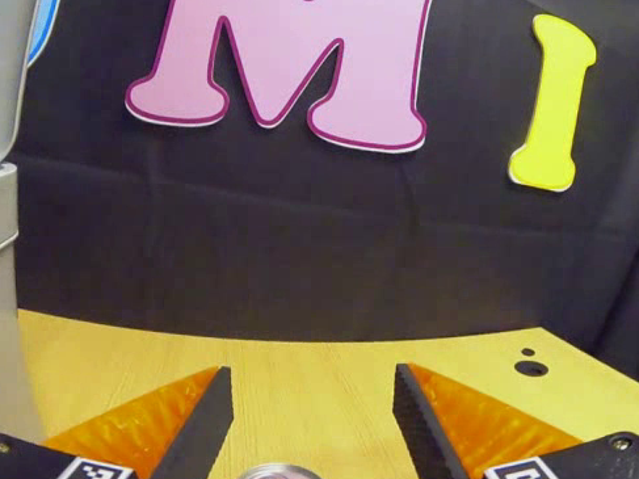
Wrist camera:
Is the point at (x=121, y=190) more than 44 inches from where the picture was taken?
Nope.
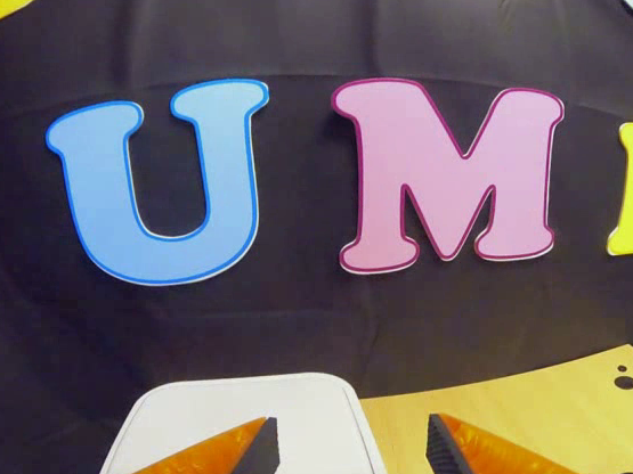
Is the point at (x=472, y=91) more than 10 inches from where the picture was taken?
Yep.
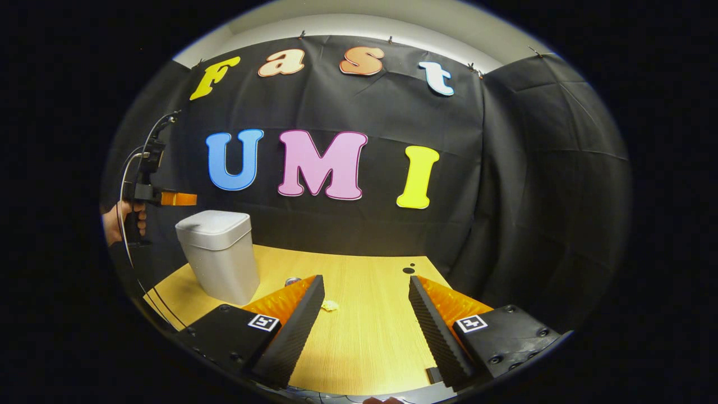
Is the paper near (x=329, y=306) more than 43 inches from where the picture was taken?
Nope.
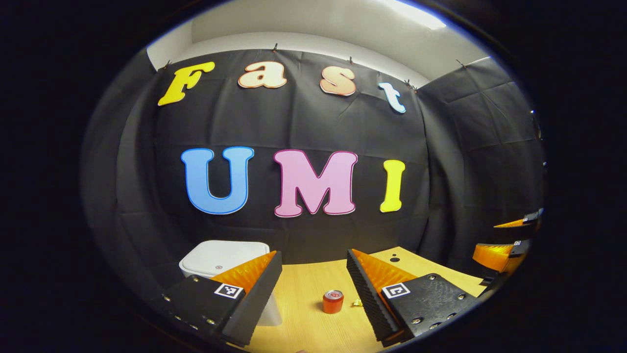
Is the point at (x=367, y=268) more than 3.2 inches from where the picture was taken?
Yep.
